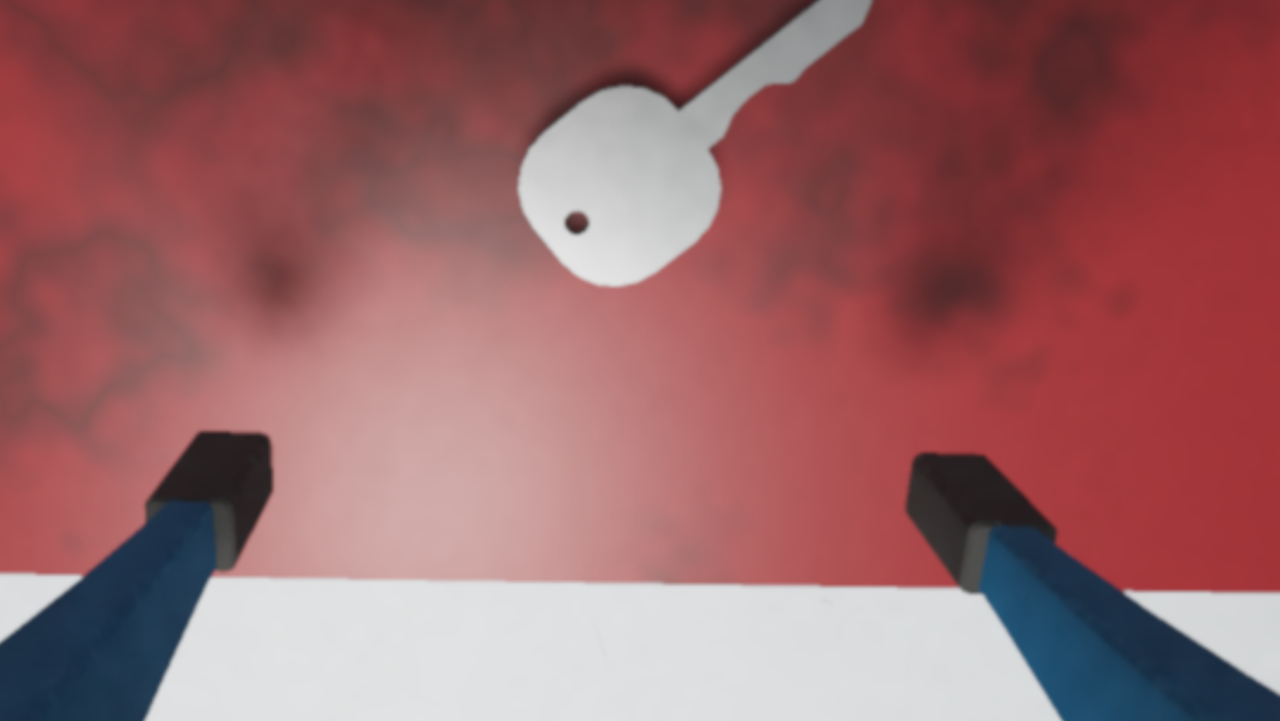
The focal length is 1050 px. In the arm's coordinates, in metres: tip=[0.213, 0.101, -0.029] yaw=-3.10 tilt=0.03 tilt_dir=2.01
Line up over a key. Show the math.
Key: at (657, 153)
Spot straight below the gripper: (580, 397)
Offset right in the image ~ 0.010 m
Offset up in the image ~ 0.041 m
Image right, in the arm's axes = (cos(yaw), sin(yaw)) = (cos(-3.10), sin(-3.10)) = (-0.999, -0.042)
Image up, in the arm's axes = (-sin(yaw), cos(yaw)) = (0.042, -0.999)
Move = offset right * image right + offset up * image up = 0.010 * (-0.999, -0.042) + 0.041 * (0.042, -0.999) = (-0.008, -0.041) m
New position = tip + move = (0.213, 0.101) + (-0.008, -0.041) = (0.205, 0.060) m
Length of the move = sqrt((-0.008)**2 + (-0.041)**2) = 0.042 m
Already lined up (within 0.02 m)? 0.042 >= 0.02, so no
